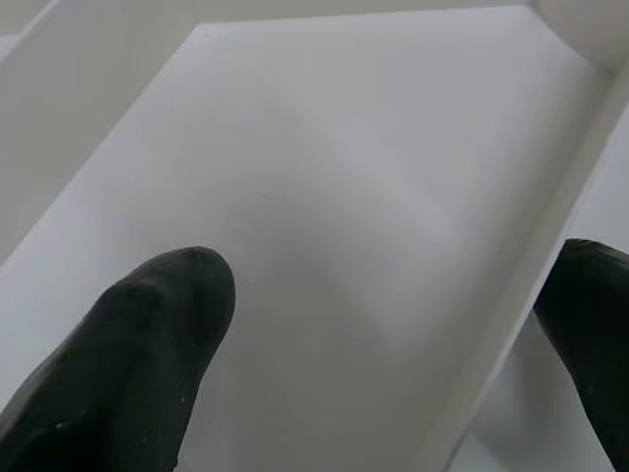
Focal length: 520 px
- camera range to the spot at pixel (172, 220) (cm): 14
- line length the spot at pixel (332, 212) to the spot at pixel (446, 100) (cm): 4
- straight-line distance the spot at pixel (172, 220) to the spot at pixel (419, 287) (cm): 7
- depth to the spot at pixel (85, 259) (cm): 14
